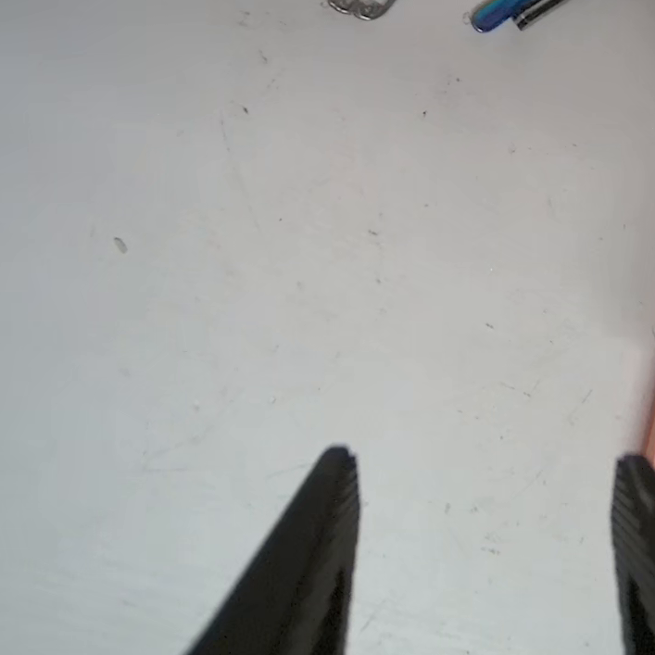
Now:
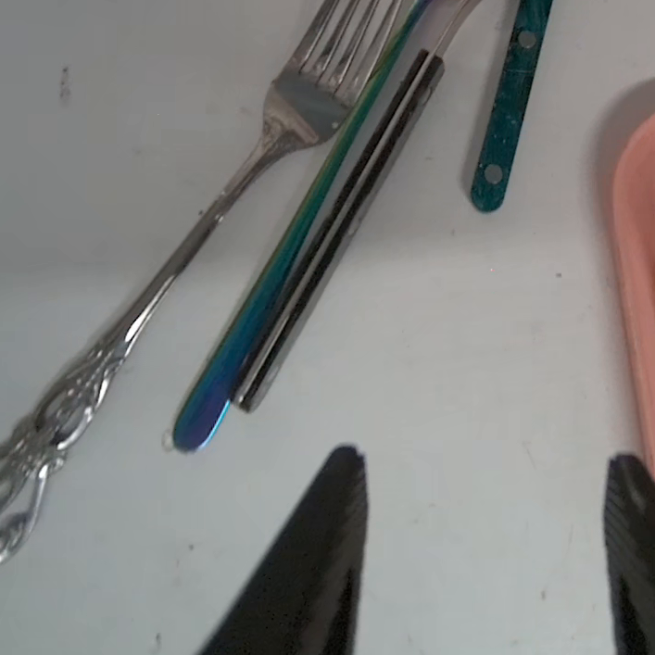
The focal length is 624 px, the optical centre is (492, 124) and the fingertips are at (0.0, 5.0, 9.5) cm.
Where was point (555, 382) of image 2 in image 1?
out of view
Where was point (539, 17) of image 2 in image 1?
out of view
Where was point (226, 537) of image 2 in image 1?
[478, 87]
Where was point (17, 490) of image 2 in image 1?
out of view
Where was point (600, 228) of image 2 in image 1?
out of view
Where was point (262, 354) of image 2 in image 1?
[535, 6]
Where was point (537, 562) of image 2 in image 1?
[628, 211]
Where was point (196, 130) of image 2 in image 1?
out of view
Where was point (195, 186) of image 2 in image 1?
out of view
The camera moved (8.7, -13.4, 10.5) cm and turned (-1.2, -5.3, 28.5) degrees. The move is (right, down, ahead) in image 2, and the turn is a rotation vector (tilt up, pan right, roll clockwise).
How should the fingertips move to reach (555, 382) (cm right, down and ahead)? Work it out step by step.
Same point in image 1: out of view, so can't triangulate
Estimated depth ≈ 19.9 cm
Right of the camera ≈ 2.0 cm
Down from the camera ≈ 7.7 cm
Offset = (right, down, depth) - fingertips = (2.0, 7.7, 19.9) - (0.0, 5.0, 9.5) = (2.0, 2.7, 10.4) cm
Would the fingertips close on that exact spot? no
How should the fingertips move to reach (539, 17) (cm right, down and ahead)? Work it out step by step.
Same point in image 1: out of view, so can't triangulate
Estimated depth ≈ 22.0 cm
Right of the camera ≈ 1.7 cm
Down from the camera ≈ -3.5 cm
Offset = (right, down, depth) - fingertips = (1.7, -3.5, 22.0) - (0.0, 5.0, 9.5) = (1.7, -8.5, 12.5) cm
Would the fingertips close on that exact spot? no
